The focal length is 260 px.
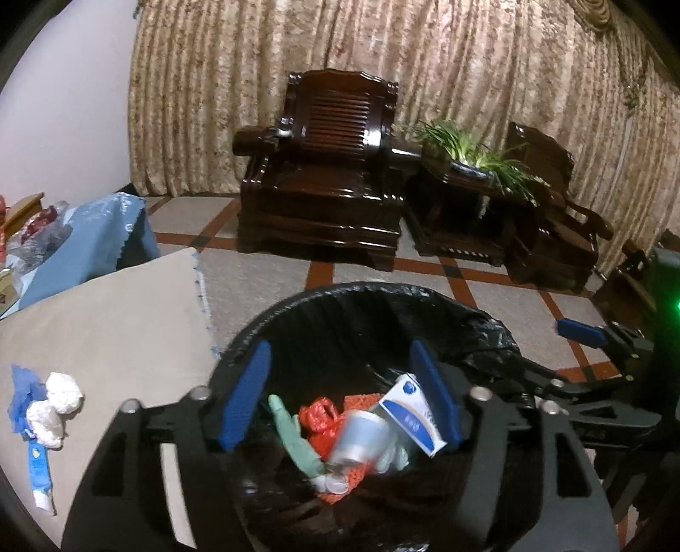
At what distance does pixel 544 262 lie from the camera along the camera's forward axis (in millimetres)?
1279

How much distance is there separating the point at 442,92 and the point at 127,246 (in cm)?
196.3

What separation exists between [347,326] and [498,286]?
133.8 cm

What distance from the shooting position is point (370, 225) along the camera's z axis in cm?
118.4

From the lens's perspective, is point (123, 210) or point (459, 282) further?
point (459, 282)

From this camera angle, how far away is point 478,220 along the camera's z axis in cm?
168.0

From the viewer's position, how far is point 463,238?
145.9 centimetres

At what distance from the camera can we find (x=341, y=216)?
1160mm

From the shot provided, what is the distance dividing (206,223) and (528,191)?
2074 millimetres

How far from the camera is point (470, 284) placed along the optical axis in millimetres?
1309

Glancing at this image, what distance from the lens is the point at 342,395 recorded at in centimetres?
35.4

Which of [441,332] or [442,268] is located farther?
[442,268]

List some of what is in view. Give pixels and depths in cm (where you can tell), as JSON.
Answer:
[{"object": "blue bag", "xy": [94, 242]}, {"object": "beige tablecloth", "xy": [106, 323]}, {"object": "green glove", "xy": [293, 433], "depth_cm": 26.8}, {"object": "plant", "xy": [468, 170], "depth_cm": 122.0}, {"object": "dark wooden armchair", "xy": [327, 170], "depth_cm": 145.2}, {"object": "black liner", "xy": [361, 297], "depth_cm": 34.7}]

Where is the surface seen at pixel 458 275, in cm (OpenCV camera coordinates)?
(65.1, -1.8, 136.1)

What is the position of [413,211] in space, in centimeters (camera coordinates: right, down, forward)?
(46.9, -44.1, 163.4)

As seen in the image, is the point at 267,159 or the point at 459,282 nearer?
the point at 267,159

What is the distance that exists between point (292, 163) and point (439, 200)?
0.912m

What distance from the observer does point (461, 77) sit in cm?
127.6
